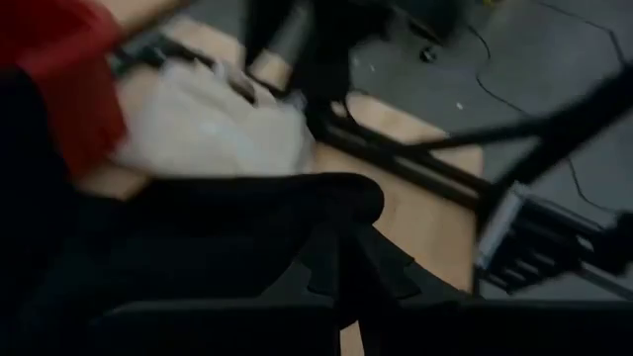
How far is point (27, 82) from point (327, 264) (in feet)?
1.264

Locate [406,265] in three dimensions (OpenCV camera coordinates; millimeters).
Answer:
(20, 19, 73)

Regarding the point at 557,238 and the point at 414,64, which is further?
the point at 414,64

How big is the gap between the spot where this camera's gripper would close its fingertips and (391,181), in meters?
0.542

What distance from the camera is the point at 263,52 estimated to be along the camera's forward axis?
0.784 feet

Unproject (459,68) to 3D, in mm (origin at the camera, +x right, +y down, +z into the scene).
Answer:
(1172, -939, 2656)

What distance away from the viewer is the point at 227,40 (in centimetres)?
76.6

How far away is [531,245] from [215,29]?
0.852 m

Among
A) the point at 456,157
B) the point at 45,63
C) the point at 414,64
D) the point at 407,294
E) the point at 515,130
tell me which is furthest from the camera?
the point at 414,64

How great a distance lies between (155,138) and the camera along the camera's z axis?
0.514m

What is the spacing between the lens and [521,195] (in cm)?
54.1

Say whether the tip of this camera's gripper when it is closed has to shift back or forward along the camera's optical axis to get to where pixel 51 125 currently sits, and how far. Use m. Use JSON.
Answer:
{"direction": "forward", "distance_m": 0.264}

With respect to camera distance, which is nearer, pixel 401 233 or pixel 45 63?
pixel 45 63

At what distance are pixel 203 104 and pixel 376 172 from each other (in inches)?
13.70

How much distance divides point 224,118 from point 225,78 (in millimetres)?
104

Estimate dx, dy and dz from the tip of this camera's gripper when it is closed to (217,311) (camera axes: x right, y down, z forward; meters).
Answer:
(-0.021, -0.005, -0.074)

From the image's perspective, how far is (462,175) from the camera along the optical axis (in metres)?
0.641

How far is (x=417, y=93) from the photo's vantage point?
232.1 centimetres

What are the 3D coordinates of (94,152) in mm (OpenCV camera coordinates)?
(-331, -42, 468)

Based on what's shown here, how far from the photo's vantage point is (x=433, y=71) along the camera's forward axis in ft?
8.398

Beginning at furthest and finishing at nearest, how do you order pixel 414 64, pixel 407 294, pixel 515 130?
pixel 414 64 > pixel 515 130 > pixel 407 294

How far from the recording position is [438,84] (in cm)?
246.1

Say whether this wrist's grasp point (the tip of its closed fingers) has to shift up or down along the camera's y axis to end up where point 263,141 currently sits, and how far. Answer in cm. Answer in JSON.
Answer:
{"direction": "up", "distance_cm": 8.6}

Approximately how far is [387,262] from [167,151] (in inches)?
19.93

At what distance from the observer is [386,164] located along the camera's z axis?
64.2 centimetres
